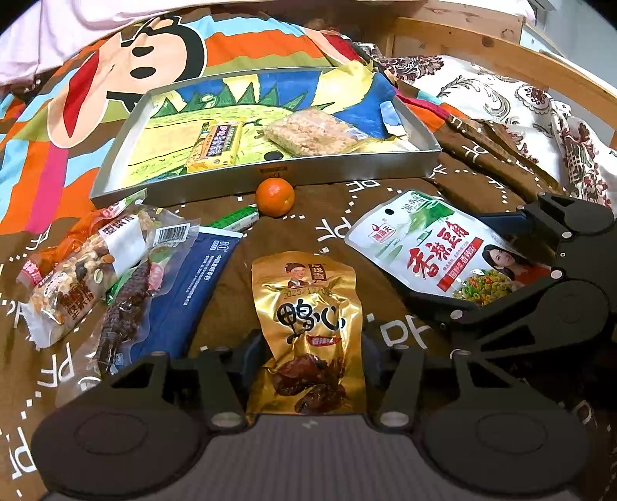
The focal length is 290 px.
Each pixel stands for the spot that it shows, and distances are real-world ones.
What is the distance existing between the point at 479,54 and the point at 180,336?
2.091 ft

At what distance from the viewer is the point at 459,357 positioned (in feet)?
0.297

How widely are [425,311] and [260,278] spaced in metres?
0.100

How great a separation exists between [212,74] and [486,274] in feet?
1.450

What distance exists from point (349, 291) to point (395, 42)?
29.81 inches

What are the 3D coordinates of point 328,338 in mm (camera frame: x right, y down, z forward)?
(9, 36, 145)

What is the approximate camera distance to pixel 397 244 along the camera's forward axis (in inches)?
7.94

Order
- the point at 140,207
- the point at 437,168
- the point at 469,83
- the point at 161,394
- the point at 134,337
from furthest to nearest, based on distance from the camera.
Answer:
the point at 469,83, the point at 437,168, the point at 140,207, the point at 134,337, the point at 161,394

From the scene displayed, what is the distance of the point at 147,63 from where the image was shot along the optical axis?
0.348m

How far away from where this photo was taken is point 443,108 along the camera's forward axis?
334 millimetres

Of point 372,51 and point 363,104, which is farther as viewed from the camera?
point 372,51

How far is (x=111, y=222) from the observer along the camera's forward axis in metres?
0.187

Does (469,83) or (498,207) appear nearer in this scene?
(498,207)

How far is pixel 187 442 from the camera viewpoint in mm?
47

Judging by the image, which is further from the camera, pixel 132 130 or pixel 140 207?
pixel 132 130

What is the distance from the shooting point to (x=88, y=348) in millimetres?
127

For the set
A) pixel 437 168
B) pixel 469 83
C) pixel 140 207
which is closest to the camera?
pixel 140 207

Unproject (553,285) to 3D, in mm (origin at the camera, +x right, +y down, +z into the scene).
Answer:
(125, 9, 108)

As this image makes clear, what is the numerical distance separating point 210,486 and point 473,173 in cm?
31.6

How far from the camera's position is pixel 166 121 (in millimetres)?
330

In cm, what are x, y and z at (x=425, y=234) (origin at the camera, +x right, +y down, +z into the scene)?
(8.5, -2.5, 20.3)

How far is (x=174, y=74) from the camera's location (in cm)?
36.1

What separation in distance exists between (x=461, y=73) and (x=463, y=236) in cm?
35.6
